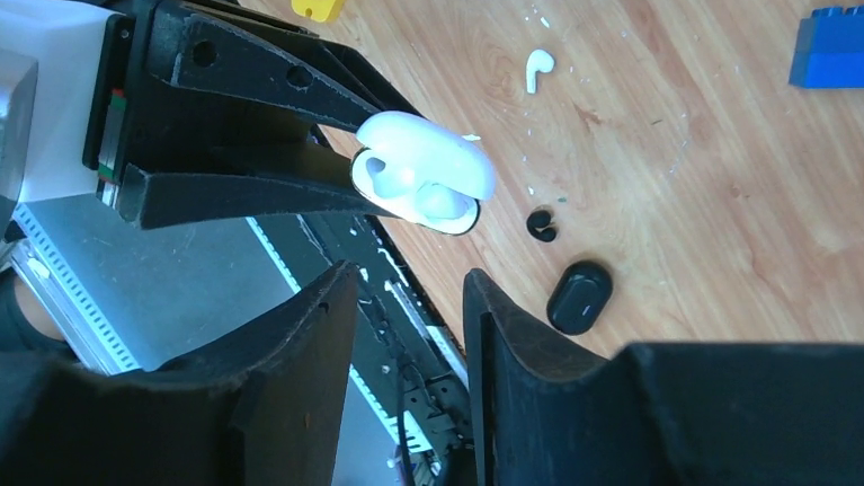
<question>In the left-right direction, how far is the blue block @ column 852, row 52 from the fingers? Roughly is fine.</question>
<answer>right: 9 in</answer>
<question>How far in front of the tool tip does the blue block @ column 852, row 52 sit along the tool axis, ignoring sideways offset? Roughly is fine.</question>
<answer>6 in</answer>
